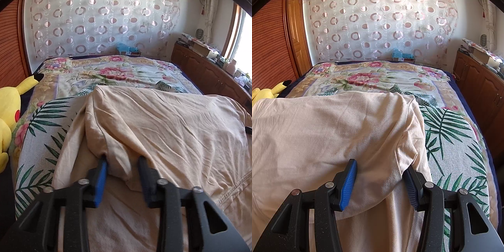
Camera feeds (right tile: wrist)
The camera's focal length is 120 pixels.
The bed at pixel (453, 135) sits 12 in from the camera.
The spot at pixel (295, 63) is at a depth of 36 in.
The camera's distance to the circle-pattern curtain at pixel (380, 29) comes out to 55 in.
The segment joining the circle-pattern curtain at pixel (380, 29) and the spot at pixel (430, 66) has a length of 40 in.
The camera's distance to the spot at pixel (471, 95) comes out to 46 in.
